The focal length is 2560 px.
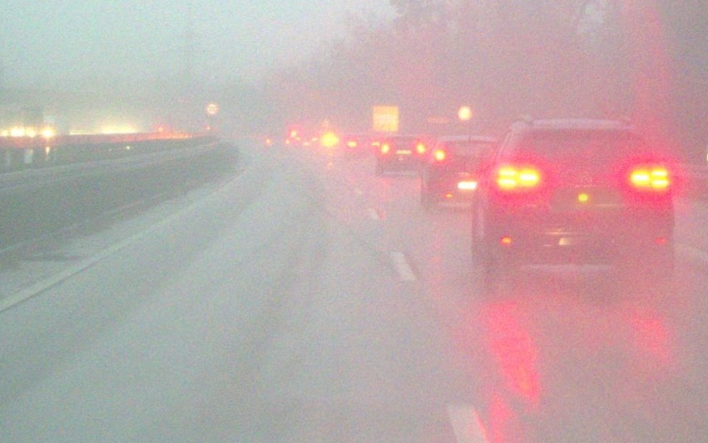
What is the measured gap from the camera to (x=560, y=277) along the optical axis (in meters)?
23.3

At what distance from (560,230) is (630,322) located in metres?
1.06

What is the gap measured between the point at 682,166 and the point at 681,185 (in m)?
0.18

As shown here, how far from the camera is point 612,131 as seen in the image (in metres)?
23.5

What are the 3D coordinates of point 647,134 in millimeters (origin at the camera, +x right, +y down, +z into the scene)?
(2692, -797, 23384)

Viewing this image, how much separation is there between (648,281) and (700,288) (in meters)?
0.49

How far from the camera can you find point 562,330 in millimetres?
23395

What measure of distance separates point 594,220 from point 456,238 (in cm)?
129

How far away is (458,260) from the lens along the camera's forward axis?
2343cm

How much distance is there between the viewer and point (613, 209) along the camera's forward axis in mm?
23352

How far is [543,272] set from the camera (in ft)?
77.1

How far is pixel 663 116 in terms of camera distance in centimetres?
2327

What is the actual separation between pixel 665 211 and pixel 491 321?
187 cm

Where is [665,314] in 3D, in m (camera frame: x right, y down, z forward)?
(2.84, 0.84, 23.28)

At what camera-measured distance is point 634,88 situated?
23.4 meters

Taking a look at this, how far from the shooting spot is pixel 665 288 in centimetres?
2339

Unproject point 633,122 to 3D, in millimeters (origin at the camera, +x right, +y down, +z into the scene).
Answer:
(2571, -903, 23456)

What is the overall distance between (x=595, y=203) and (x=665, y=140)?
34.1 inches
